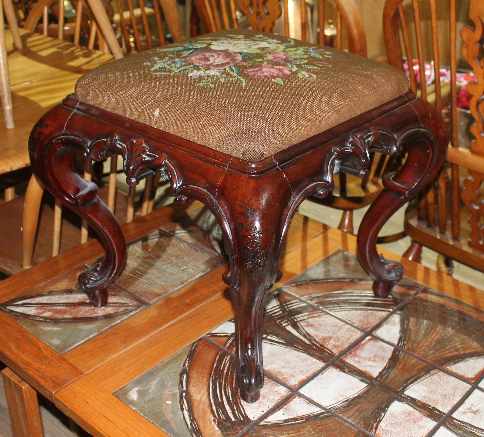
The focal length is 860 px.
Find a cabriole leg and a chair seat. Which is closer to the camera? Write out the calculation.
Cabriole leg: pixel (393, 201), depth ≈ 156.5 cm
Chair seat: pixel (242, 89), depth ≈ 132.7 cm
Depths: 132.7 < 156.5
Closer: chair seat
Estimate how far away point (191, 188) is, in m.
1.292
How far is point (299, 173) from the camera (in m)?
1.281
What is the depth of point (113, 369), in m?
1.493
